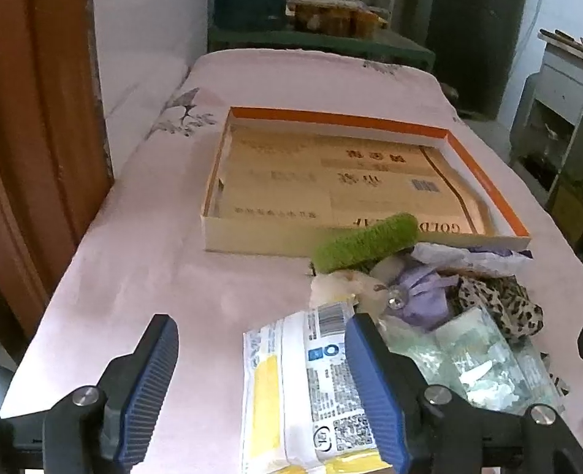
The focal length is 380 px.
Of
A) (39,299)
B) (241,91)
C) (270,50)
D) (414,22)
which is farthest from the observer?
(414,22)

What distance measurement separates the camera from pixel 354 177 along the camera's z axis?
39.1cm

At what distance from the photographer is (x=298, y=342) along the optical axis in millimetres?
199

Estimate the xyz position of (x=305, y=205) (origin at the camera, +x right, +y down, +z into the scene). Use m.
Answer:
(0.013, -0.029, 0.346)

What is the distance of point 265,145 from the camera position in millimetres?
432

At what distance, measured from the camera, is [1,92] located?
7.83 inches

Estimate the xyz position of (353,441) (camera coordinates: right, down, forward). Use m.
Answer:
(0.028, 0.088, 0.145)

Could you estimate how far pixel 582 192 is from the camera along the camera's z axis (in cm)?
115.7

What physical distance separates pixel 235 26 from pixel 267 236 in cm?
112.2

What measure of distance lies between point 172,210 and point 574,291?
40.6 cm

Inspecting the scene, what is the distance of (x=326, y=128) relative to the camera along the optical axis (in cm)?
46.4

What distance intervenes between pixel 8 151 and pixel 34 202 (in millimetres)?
51

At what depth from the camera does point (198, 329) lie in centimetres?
23.5

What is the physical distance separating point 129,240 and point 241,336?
131 mm

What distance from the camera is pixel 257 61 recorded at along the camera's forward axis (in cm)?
73.2

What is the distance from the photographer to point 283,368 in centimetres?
19.0

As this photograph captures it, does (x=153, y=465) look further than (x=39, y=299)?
No

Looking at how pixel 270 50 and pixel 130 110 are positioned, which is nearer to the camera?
pixel 130 110

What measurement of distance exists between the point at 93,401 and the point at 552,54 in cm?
181.9

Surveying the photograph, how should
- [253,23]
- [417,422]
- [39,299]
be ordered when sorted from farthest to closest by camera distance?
[253,23] → [39,299] → [417,422]

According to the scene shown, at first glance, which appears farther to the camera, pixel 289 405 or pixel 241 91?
pixel 241 91

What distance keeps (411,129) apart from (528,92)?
163.4 centimetres

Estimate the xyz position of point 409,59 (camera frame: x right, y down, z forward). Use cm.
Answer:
(47.2, -68.7, 130.8)
